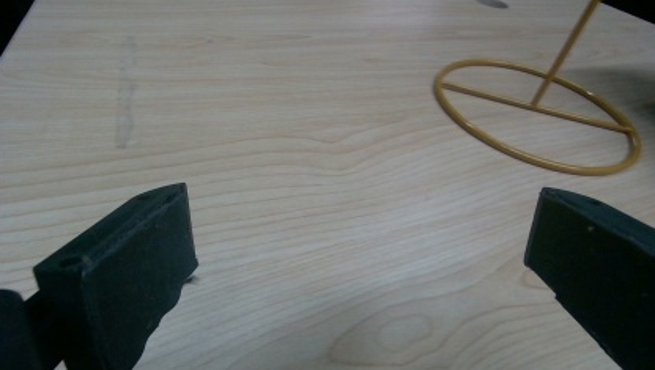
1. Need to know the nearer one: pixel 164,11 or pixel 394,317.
pixel 394,317
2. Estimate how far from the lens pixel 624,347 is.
6.6 centimeters
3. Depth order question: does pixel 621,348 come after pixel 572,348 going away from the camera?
no
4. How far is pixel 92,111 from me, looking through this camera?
21.2 centimeters
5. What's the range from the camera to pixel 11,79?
22.5 centimeters
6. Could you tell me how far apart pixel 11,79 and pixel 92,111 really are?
6.8 centimeters
